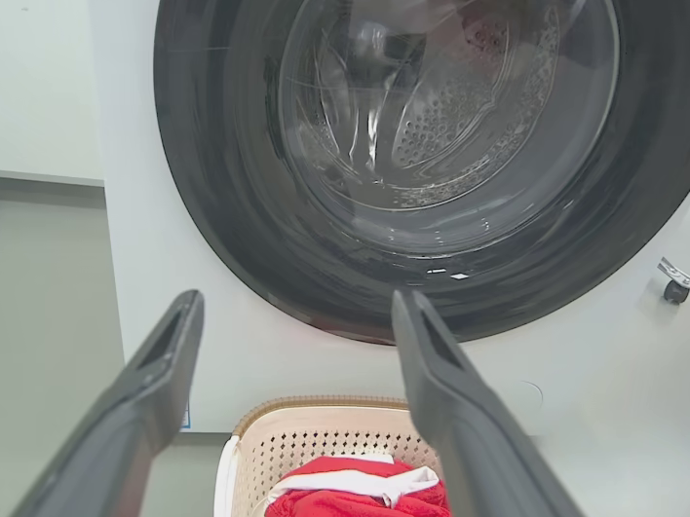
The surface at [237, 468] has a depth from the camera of 43.1 cm.
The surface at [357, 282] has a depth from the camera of 46.6 cm.
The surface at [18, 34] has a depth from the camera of 93.2 cm.
